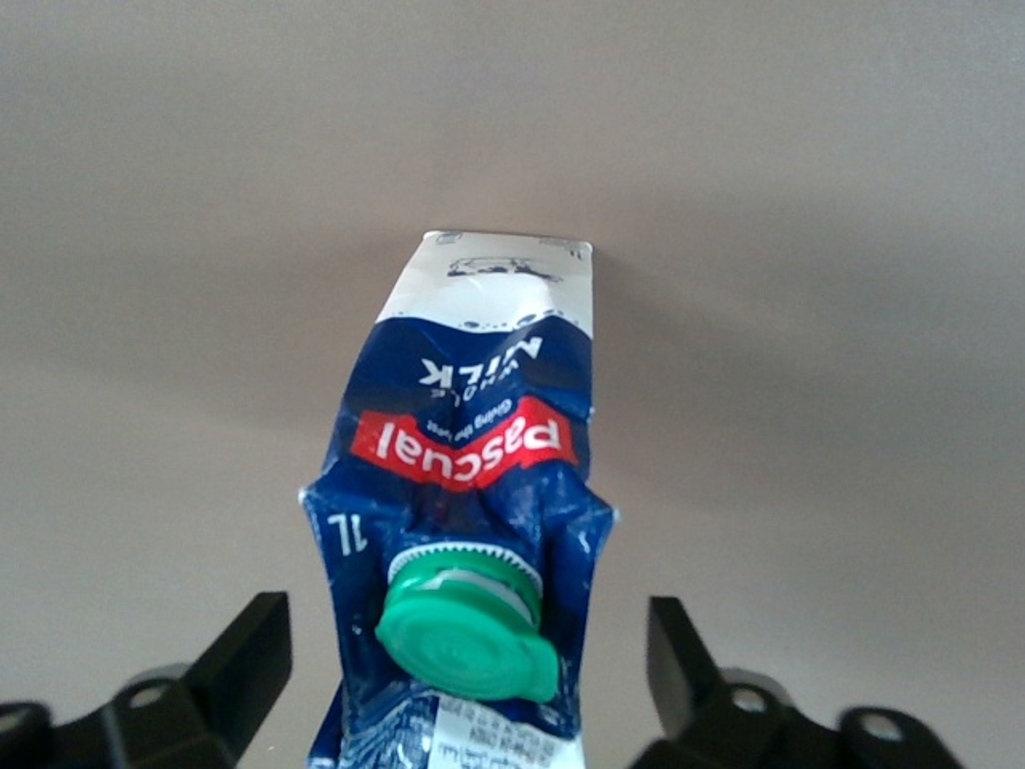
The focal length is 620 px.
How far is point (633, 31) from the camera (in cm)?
23.3
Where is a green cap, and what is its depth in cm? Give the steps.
Location: (460, 620)
Edges: (380, 622), (537, 626)
Apparent span = √((537 - 380)² + (626 - 622)²) = 157 px
Actual span ≈ 2.9 cm
Distance = focal length × actual span / apparent span = 620 × 2.9 / 157 = 11.5 cm
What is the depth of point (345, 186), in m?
0.267
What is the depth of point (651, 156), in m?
0.253
